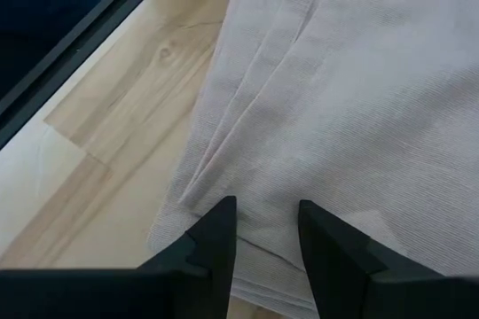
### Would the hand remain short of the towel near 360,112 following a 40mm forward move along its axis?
No

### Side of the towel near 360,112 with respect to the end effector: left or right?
Confirmed: right.

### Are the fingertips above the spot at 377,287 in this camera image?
Yes.

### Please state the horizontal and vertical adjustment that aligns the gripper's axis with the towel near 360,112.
The gripper should go 36mm right and 34mm up.

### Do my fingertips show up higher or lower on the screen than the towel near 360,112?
In the photo, the fingertips appear lower than the towel near 360,112.

